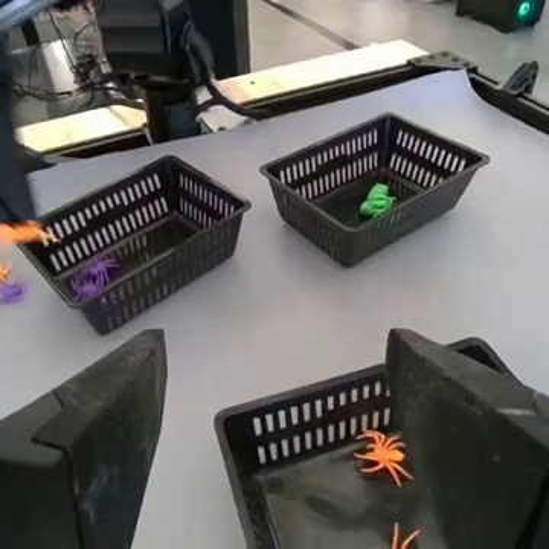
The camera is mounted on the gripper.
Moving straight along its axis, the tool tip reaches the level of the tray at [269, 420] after 12.3 centimeters.
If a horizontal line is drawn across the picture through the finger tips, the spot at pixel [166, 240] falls above it.
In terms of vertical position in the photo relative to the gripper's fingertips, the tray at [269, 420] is further down.
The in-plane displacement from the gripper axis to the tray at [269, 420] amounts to 1.1 centimeters to the right and 11.3 centimeters down.
